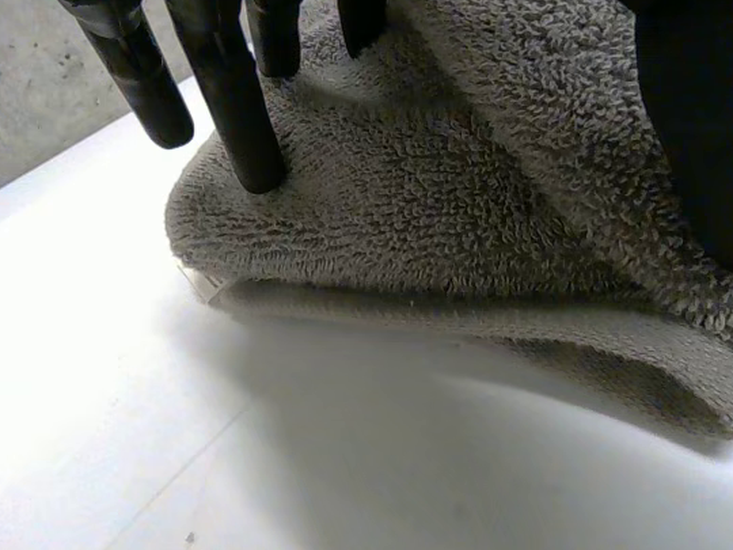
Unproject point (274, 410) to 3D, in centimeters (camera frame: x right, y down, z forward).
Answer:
(-2.4, 3.6, 14.4)

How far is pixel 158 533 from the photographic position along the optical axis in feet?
0.404

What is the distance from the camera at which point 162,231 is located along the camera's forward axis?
264mm

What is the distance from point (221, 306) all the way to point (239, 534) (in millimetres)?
89

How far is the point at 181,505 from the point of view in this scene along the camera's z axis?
127 millimetres

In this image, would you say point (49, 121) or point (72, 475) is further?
point (49, 121)

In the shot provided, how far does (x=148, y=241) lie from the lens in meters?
0.261

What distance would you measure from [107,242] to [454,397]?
8.68 inches

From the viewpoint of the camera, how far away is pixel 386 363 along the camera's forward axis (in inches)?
5.77

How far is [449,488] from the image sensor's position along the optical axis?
0.115 meters

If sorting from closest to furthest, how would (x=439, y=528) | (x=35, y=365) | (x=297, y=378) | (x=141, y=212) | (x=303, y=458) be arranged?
(x=439, y=528) < (x=303, y=458) < (x=297, y=378) < (x=35, y=365) < (x=141, y=212)

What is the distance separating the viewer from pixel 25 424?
0.576 ft

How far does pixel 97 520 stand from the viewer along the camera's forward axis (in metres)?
0.132

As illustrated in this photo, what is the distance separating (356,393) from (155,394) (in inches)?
2.59

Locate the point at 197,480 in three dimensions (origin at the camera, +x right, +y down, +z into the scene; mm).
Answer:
(-41, 50, 132)

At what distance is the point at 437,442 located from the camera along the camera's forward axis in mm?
124

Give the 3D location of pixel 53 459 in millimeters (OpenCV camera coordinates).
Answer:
(-90, 53, 156)

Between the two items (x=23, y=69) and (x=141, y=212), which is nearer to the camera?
(x=141, y=212)

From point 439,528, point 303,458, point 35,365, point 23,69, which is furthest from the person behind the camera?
point 23,69

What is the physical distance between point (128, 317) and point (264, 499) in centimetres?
11.4

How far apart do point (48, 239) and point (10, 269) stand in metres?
0.028

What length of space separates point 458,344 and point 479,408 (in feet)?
0.071

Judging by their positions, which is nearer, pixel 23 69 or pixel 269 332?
pixel 269 332
